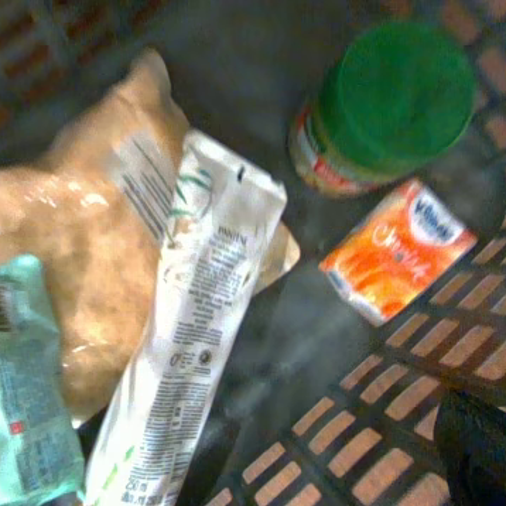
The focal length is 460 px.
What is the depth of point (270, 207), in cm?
24.7
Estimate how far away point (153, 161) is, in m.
0.254
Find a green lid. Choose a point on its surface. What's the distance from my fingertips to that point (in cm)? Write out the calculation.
Where the fingertips would meet: at (206, 417), depth ~ 9.5 cm
Green lid: at (397, 93), depth ~ 20.7 cm
Ahead = object depth - fingertip depth = 20.7 - 9.5 = 11.2 cm
Right of the fingertips ~ 8.5 cm
Down from the fingertips ~ -10.7 cm
Total distance = sqrt(ahead**2 + right**2 + down**2) = sqrt(11.2**2 + 8.5**2 + (-10.7)**2) = 17.7 cm
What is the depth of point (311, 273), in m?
0.280
